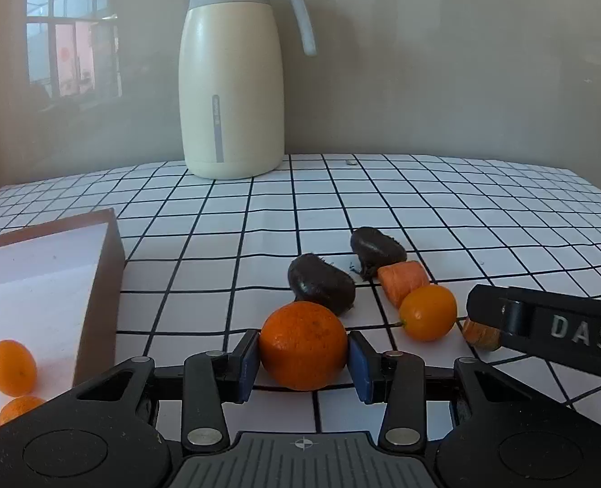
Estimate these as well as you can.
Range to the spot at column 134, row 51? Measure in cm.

40.5 cm

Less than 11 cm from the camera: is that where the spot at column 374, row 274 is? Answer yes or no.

no

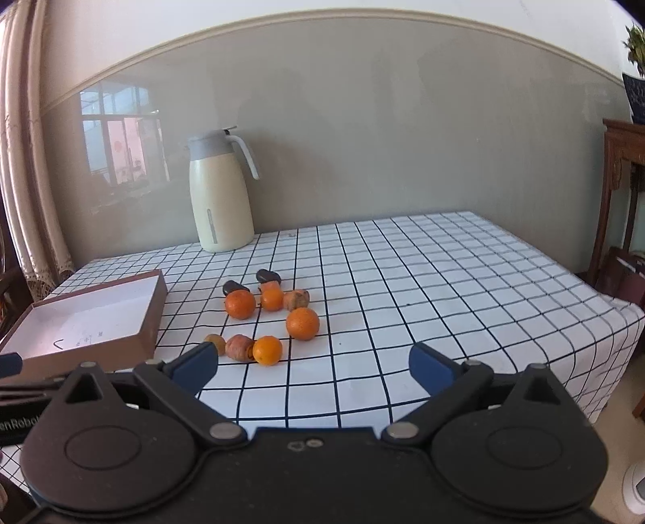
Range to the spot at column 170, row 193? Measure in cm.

70.9 cm

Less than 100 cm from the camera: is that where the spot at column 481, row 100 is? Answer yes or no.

yes

